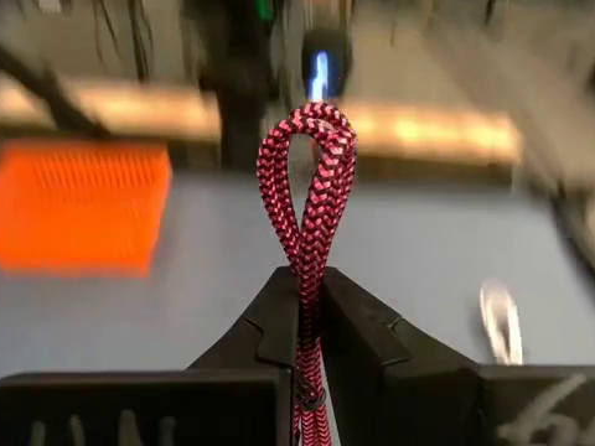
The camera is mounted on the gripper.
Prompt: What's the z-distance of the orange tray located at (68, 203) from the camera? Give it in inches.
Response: 15.5 inches.

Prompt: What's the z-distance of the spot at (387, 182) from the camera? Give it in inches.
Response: 18.6 inches.

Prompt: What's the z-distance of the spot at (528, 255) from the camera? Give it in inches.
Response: 16.4 inches.

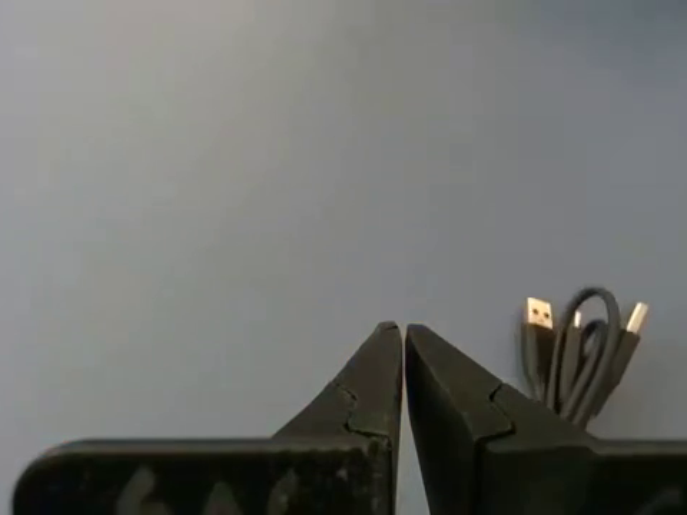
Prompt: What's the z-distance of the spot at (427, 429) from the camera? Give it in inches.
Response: 3.3 inches.

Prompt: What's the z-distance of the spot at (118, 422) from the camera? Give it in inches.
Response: 7.0 inches.

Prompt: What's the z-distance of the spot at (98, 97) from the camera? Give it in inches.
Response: 10.1 inches.

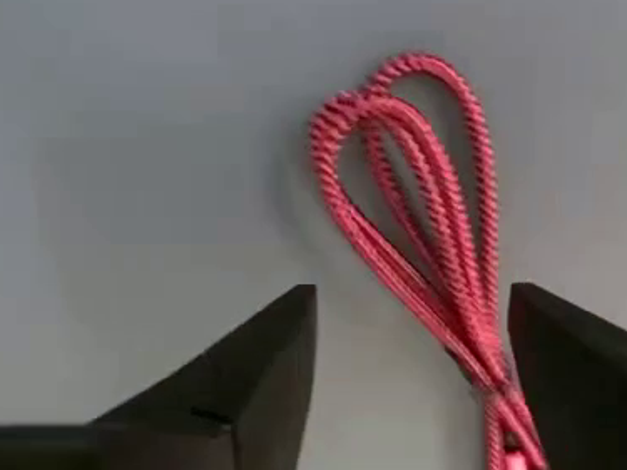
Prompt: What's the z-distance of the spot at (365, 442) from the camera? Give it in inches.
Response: 5.8 inches.

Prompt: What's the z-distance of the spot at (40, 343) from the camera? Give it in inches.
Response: 5.4 inches.

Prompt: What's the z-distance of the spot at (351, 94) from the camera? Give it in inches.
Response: 4.4 inches.

